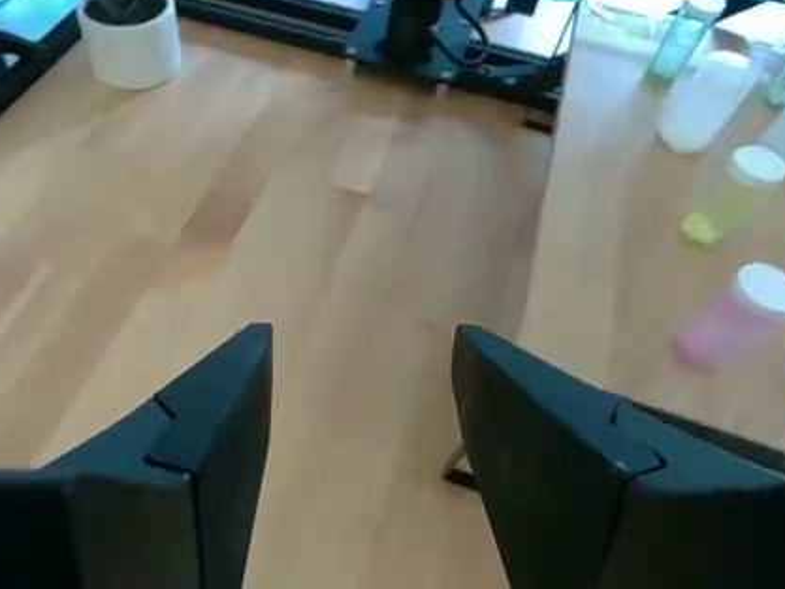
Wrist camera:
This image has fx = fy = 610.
<question>Using top-left origin pixel coordinates, which of the white bottle at <708, 91> or the bottle cap at <763, 286> has the minimum vertical coordinate?</question>
<answer>the white bottle</answer>
<question>Is nudging the white bottle at <708, 91> to the right in the camera frame the way to close the gap between it and the gripper?</question>
<answer>no</answer>
<question>If a gradient fades the image to black at its top edge, which of the white bottle at <708, 91> or the bottle cap at <763, 286> would be dimmed more?</question>
<answer>the white bottle</answer>
<question>In the camera image, which side of the bottle cap at <763, 286>, right or left, is the one farther from the gripper?</question>
<answer>right</answer>
<question>To move the bottle cap at <763, 286> farther from the frame's centre, would a left or right pan of the camera help?</question>
<answer>left</answer>
